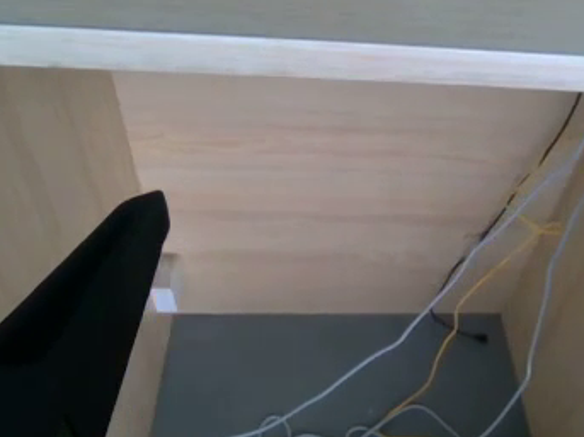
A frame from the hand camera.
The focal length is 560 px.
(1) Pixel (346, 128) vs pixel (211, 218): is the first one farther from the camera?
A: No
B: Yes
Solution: A
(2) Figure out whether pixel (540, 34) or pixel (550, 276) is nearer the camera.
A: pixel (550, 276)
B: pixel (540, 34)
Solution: B
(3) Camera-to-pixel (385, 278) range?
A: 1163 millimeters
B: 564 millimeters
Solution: A
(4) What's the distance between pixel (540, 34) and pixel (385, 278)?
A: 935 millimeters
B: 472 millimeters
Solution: A
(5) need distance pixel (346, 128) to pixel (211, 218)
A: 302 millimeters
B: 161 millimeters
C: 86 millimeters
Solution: A
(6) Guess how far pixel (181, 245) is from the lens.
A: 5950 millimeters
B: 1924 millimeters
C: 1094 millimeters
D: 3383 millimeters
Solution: C
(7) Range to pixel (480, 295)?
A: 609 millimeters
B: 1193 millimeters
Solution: B
